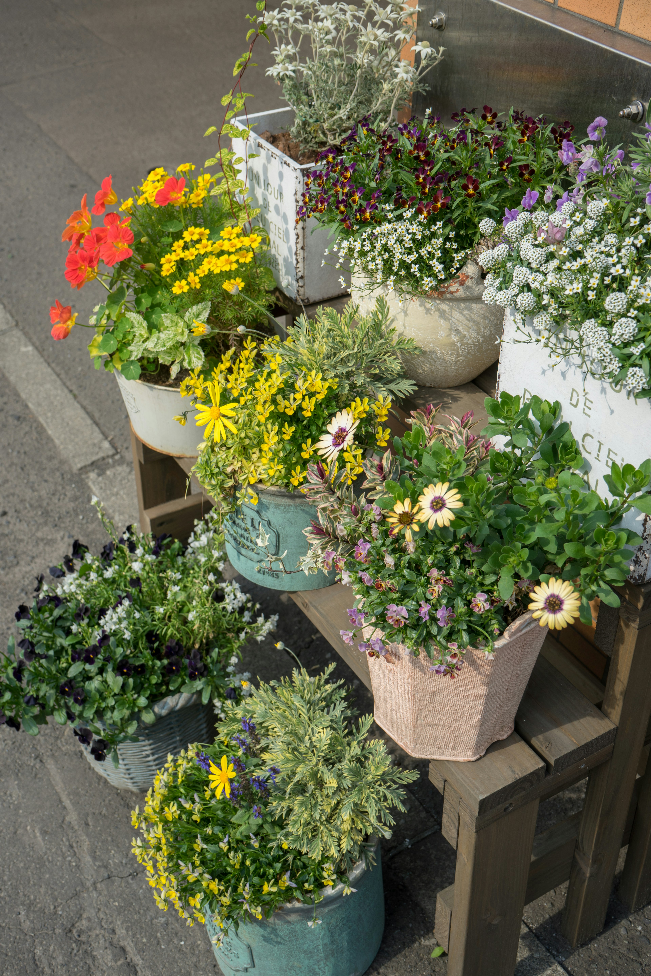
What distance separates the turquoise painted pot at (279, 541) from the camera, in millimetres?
~1538 mm.

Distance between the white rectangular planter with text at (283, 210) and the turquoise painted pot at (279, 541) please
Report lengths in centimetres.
~44.8 cm.

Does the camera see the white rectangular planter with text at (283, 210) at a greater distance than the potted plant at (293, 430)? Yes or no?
Yes.

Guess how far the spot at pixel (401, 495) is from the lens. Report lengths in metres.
~1.281 m.

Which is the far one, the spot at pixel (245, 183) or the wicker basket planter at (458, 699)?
The spot at pixel (245, 183).

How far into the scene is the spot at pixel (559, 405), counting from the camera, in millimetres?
~1340 mm.

